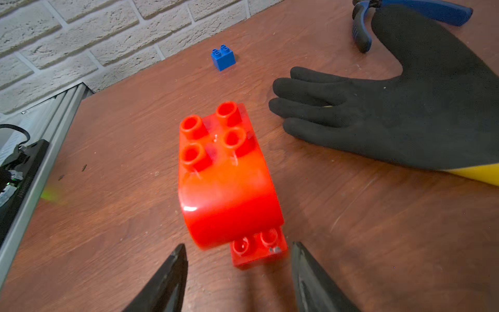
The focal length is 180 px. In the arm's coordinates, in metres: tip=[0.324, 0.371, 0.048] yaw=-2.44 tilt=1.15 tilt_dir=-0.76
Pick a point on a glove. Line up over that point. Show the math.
Glove: at (420, 119)
Where the gripper would land: (253, 263)
Offset right in the picture ≈ 0.136 m
Offset up in the picture ≈ 0.084 m
Picture right, in the arm's axes = (cos(yaw), sin(yaw)) = (cos(-2.44), sin(-2.44)) = (-0.764, -0.645)
Picture up, in the arm's axes = (-sin(yaw), cos(yaw)) = (0.645, -0.764)
Move = offset right · picture right + offset up · picture up = 0.136 · (-0.764, -0.645) + 0.084 · (0.645, -0.764) = (-0.050, -0.152) m
Target = tip + move = (0.324, 0.371) + (-0.050, -0.152) = (0.274, 0.219) m
Distance to move = √((-0.050)² + (-0.152)²) = 0.160 m
Already lined up (within 0.02 m)? 0.160 ≥ 0.02, so no
